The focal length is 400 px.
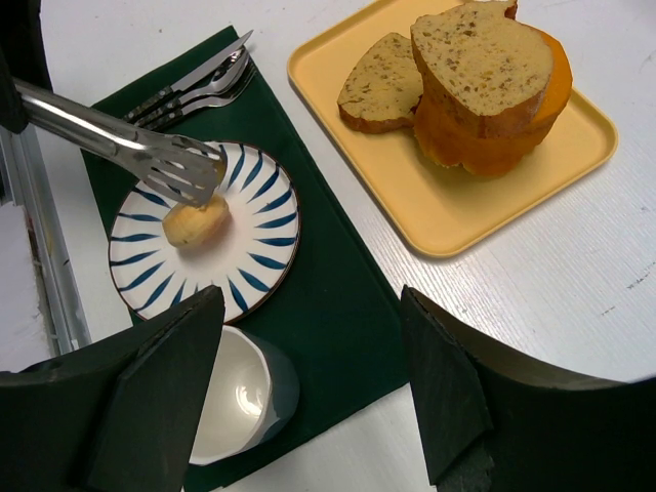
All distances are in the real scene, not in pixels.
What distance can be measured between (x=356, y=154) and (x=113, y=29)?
16.56 inches

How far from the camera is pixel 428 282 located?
0.365 m

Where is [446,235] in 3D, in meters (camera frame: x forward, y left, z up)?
(0.374, -0.110, 0.016)

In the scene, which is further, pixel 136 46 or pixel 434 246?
pixel 136 46

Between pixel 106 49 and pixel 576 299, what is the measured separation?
64.6 cm

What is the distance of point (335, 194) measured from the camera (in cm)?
41.2

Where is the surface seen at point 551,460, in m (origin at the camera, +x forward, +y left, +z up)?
(0.057, -0.032, -0.030)

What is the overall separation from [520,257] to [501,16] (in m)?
0.198

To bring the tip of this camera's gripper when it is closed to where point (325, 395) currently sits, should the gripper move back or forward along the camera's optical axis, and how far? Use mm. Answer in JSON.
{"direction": "forward", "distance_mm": 188}

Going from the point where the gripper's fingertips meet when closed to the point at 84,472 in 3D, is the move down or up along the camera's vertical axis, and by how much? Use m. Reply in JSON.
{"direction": "down", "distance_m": 0.021}

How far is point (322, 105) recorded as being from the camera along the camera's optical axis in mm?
448

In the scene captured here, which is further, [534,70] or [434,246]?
[434,246]

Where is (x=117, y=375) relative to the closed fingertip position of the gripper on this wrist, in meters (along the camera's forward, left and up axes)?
(-0.076, 0.033, -0.006)

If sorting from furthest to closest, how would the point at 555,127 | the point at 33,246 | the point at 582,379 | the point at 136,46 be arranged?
1. the point at 136,46
2. the point at 33,246
3. the point at 555,127
4. the point at 582,379

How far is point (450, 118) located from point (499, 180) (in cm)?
10.1

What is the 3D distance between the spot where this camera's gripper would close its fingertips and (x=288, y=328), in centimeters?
22.1

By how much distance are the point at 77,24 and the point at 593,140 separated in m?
0.690

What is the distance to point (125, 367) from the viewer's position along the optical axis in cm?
7.7

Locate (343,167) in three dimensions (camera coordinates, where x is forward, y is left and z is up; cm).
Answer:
(42.0, -1.6, 8.8)

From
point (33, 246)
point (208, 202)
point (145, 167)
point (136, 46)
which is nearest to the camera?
point (145, 167)

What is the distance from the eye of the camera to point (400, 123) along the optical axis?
40.8 cm

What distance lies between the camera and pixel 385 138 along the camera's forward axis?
1.376ft

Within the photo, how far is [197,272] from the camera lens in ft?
1.297

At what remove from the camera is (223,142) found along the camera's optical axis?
43.0cm

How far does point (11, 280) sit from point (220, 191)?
0.859 ft

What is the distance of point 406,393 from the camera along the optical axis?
1.105 ft

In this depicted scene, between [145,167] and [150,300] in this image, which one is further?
[150,300]
